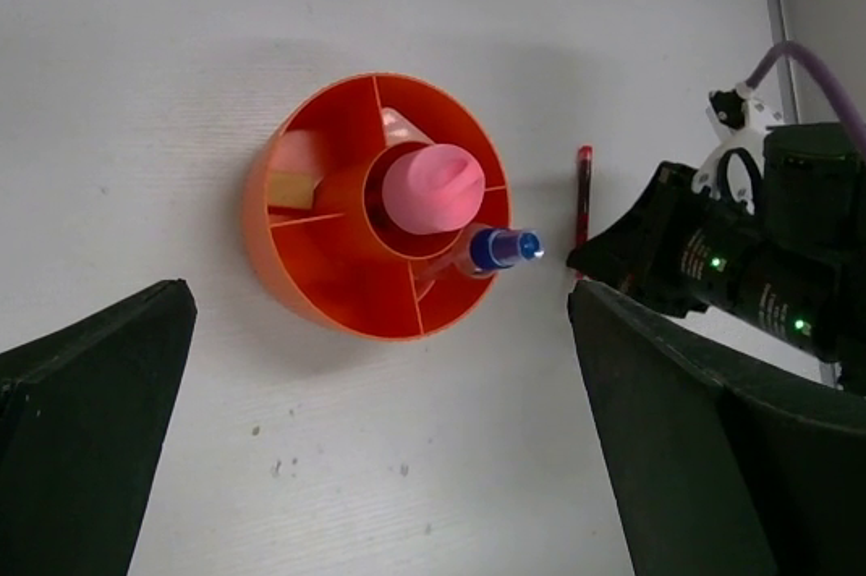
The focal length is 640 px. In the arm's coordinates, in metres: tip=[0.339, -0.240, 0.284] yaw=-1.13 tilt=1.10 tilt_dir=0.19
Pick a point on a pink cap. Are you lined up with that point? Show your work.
Pink cap: at (436, 183)
Where the gripper would land if lowered straight down: (208, 312)
Gap right in the picture ~ 0.076 m
Gap up in the picture ~ 0.056 m
Picture right, in the arm's axes = (cos(yaw), sin(yaw)) = (cos(-1.13), sin(-1.13)) = (0.427, -0.904)
Picture up, in the arm's axes = (-sin(yaw), cos(yaw)) = (0.904, 0.427)
Move = gap right * picture right + gap up * picture up = 0.076 * (0.427, -0.904) + 0.056 * (0.904, 0.427) = (0.083, -0.045) m
Goal = tip + move = (0.339, -0.240) + (0.083, -0.045) = (0.422, -0.285) m
Distance to move = sqrt(0.083**2 + (-0.045)**2) = 0.094 m
Lined up (within 0.02 m)? 0.094 >= 0.02, so no
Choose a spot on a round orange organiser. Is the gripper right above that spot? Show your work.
Round orange organiser: at (327, 251)
Where the gripper would land if lowered straight down: (208, 312)
Gap right in the picture ~ 0.062 m
Gap up in the picture ~ 0.036 m
Picture right, in the arm's axes = (cos(yaw), sin(yaw)) = (cos(-1.13), sin(-1.13)) = (0.427, -0.904)
Picture up, in the arm's axes = (-sin(yaw), cos(yaw)) = (0.904, 0.427)
Move = gap right * picture right + gap up * picture up = 0.062 * (0.427, -0.904) + 0.036 * (0.904, 0.427) = (0.059, -0.041) m
Goal = tip + move = (0.339, -0.240) + (0.059, -0.041) = (0.398, -0.281) m
Distance to move = sqrt(0.059**2 + (-0.041)**2) = 0.072 m
Lined up (within 0.02 m)? 0.072 >= 0.02, so no
